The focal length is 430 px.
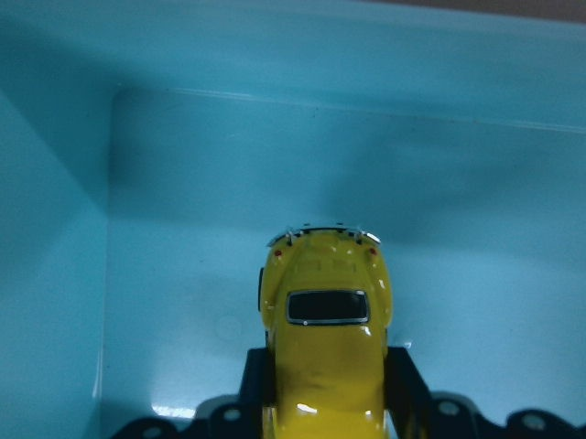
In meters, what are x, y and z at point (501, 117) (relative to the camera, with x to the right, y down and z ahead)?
(0.094, -0.047, 0.194)

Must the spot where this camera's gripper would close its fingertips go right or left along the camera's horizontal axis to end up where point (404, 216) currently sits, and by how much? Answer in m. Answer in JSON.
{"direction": "right", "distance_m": 0.041}

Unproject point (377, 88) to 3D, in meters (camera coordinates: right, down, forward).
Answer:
(0.032, -0.051, 0.166)

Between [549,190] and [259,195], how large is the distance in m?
0.138

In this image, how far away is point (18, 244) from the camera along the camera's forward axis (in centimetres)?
15.1

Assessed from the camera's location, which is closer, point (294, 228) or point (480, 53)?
point (480, 53)

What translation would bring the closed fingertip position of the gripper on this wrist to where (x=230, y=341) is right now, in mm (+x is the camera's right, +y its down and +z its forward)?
(-44, 3, 52)

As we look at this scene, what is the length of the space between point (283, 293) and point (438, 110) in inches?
4.35

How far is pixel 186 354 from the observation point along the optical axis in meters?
0.213

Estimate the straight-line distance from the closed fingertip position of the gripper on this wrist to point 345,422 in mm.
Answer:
29

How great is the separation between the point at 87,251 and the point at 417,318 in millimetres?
159

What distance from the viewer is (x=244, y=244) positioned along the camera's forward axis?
0.207 metres

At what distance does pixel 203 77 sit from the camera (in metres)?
0.176

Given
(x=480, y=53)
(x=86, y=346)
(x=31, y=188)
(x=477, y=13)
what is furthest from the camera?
(x=86, y=346)

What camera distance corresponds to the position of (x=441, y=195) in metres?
0.203

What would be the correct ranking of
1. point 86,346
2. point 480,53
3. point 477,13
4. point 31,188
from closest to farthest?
point 477,13, point 480,53, point 31,188, point 86,346

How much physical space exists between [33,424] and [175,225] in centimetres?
10.0

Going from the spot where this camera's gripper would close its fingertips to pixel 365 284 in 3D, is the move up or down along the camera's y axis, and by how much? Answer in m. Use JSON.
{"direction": "up", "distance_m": 0.036}

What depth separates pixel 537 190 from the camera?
0.203m

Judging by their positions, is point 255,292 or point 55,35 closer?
point 55,35

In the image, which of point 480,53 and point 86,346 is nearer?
point 480,53

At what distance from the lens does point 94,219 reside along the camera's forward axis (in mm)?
196

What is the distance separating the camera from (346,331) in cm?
13.5

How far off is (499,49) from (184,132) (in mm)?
138

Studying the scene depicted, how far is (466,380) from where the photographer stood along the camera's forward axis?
21.4 cm

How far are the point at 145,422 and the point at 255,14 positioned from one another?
0.105m

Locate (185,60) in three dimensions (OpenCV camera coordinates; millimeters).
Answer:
(-40, -58, 155)
